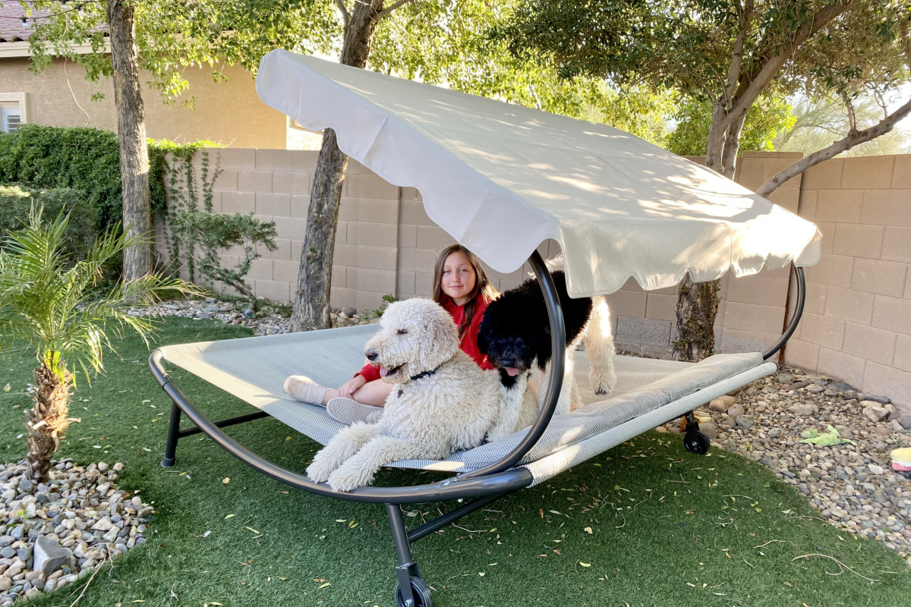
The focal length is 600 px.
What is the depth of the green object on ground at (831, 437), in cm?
366.4
